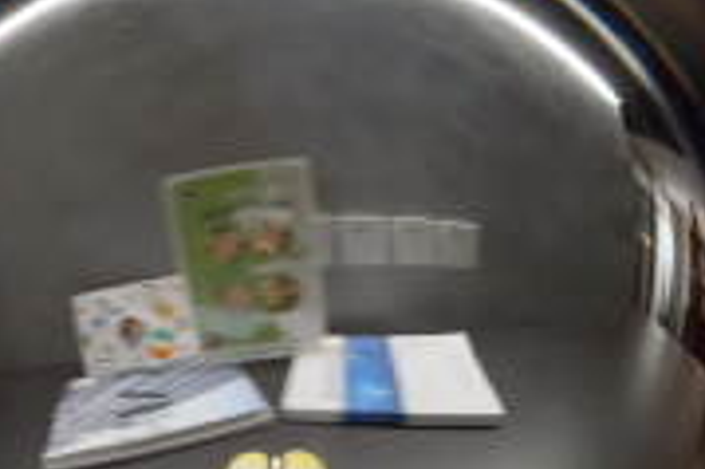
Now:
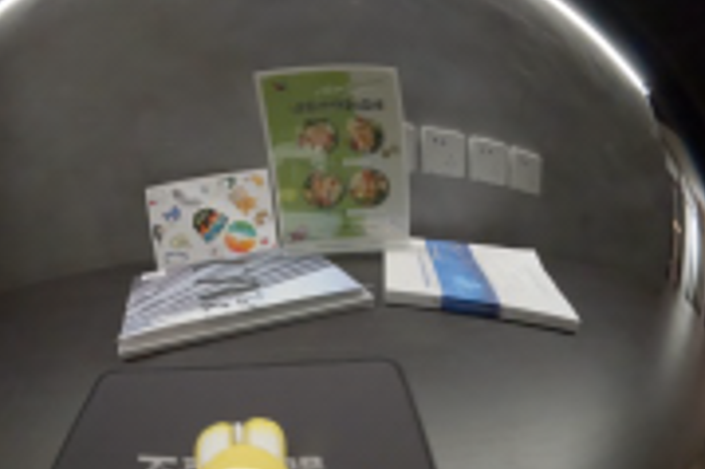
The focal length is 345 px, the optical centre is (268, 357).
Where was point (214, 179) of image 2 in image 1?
[137, 286]
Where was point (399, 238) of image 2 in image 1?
[313, 340]
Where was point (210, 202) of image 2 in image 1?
[133, 310]
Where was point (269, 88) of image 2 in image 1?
[179, 195]
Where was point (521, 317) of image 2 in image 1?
[431, 421]
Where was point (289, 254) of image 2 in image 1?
[204, 363]
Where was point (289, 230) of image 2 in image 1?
[205, 338]
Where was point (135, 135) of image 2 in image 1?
[65, 239]
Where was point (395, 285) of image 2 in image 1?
[295, 403]
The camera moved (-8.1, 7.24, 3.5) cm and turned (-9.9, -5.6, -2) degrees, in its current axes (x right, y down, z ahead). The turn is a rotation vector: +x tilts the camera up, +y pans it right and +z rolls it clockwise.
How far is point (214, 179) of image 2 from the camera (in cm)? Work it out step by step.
Match in image 1: (137, 286)
Lens distortion: too large to triangulate
Depth by eye: about 52.0 cm
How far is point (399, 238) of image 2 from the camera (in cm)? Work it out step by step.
Match in image 1: (313, 340)
Lens distortion: too large to triangulate
Depth by eye: about 51.2 cm
